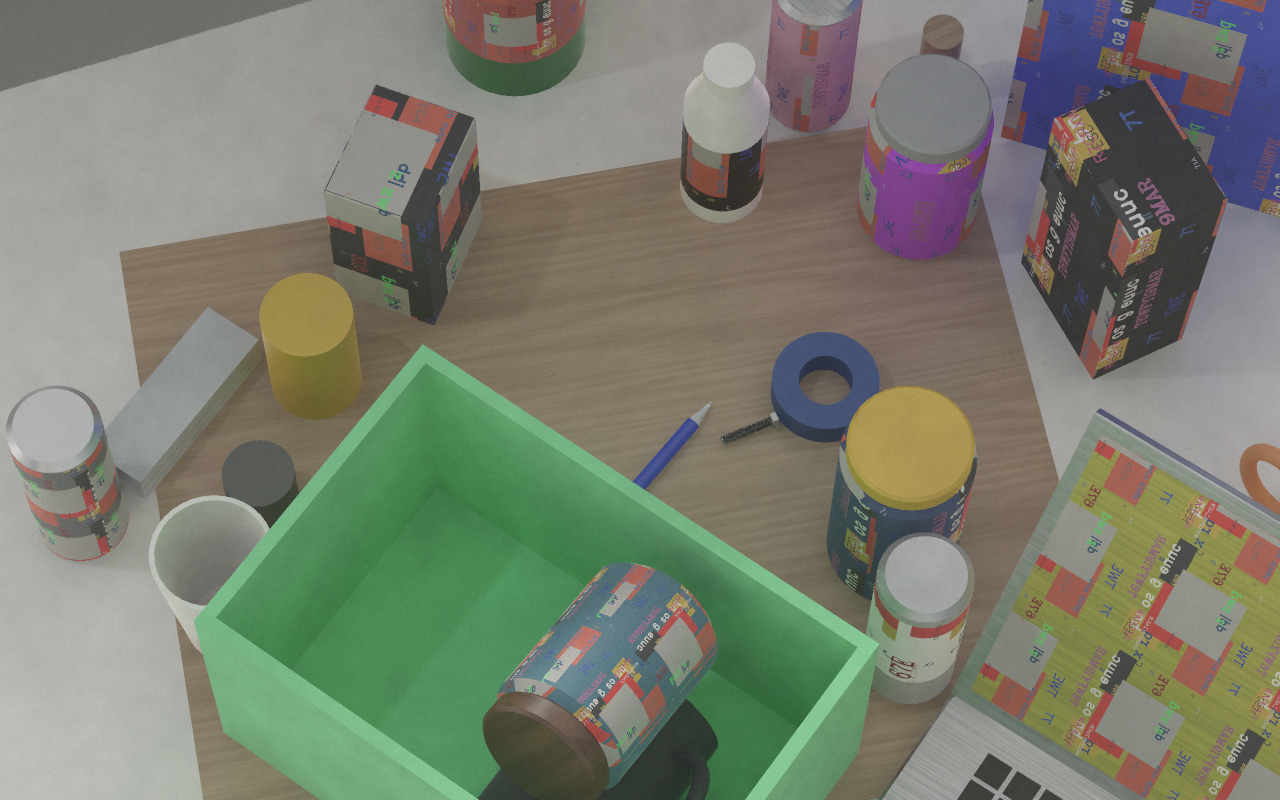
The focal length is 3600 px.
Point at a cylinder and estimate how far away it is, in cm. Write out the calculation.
Location: (311, 345)
Edge pixels: (265, 352), (356, 339)
Span in pixels = sqrt((356 - 265)**2 + (352 - 339)**2) = 92 px
Physical span ~ 5.3 cm
Depth = focal length * physical span / span in pixels = 3600 * 5.3 / 92 = 207.4 cm
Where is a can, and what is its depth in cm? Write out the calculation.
Location: (919, 616)
Edge pixels: (871, 607), (962, 629)
Span in pixels = sqrt((962 - 871)**2 + (629 - 607)**2) = 94 px
Physical span ~ 5.1 cm
Depth = focal length * physical span / span in pixels = 3600 * 5.1 / 94 = 195.3 cm
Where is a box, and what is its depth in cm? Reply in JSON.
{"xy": [404, 203], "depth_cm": 204.8}
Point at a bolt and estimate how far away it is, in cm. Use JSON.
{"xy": [752, 428], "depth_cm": 212.2}
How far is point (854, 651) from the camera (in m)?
1.897
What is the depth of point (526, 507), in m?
2.039
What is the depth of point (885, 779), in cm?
203.7
